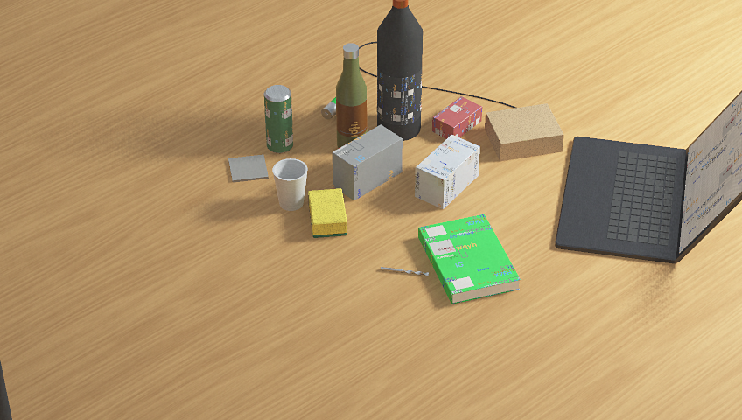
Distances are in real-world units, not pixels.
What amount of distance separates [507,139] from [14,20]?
1148mm

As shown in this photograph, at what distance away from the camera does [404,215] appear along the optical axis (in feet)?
10.51

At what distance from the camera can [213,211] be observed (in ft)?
10.54

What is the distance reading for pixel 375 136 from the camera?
3249mm

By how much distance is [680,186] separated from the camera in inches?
127.89

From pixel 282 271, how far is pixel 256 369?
0.25 meters

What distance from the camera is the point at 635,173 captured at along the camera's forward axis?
10.758 feet

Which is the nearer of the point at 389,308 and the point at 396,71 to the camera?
the point at 389,308

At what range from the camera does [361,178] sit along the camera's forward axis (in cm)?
321.6

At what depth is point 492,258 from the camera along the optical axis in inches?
121.01

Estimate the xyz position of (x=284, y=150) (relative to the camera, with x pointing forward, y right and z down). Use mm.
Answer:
(3339, -169, -118)

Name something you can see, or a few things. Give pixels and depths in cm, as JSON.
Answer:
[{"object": "box", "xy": [523, 132], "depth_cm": 332.5}]

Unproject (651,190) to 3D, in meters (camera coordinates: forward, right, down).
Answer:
(3.239, 0.535, -0.038)

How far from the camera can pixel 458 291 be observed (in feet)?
9.86

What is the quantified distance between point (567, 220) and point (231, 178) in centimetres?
65.3

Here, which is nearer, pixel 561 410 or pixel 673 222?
pixel 561 410

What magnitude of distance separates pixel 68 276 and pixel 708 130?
1.25 meters

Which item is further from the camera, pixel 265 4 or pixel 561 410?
pixel 265 4
